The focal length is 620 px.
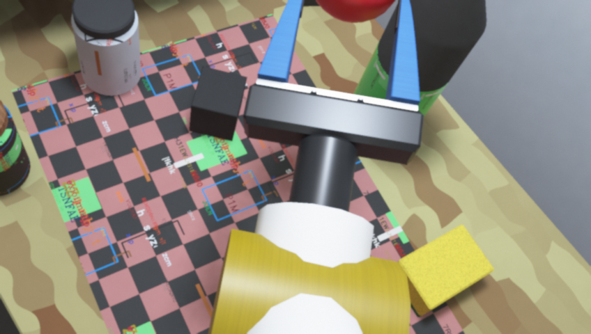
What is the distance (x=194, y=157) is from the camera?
0.746 metres

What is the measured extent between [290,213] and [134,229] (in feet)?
1.145

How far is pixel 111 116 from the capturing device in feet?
2.458

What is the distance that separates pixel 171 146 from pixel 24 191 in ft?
0.554

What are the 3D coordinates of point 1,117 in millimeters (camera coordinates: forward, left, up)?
(593, 279, 47)

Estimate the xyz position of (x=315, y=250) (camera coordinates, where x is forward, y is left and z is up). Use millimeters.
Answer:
(382, -12, -51)

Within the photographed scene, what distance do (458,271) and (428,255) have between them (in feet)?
0.122

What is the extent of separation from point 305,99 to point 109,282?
0.346m

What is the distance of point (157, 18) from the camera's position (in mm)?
827

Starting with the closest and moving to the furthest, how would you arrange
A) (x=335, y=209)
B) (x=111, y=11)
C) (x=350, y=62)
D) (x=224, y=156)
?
(x=335, y=209) → (x=111, y=11) → (x=224, y=156) → (x=350, y=62)

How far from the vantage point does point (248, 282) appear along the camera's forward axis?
1.177 ft

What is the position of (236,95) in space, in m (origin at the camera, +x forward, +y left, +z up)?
(0.725, 0.068, 0.083)

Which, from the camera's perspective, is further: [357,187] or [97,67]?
[357,187]

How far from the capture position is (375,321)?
363 mm

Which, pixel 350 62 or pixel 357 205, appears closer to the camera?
pixel 357 205

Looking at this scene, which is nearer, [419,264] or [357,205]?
[419,264]

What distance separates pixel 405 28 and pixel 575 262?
1.522ft

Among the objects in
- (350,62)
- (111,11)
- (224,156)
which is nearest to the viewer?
(111,11)

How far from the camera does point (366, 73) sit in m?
0.706

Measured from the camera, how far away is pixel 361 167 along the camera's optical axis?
783 mm

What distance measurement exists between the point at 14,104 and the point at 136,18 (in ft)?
0.603

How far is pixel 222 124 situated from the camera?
733 millimetres

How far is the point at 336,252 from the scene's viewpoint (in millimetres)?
384
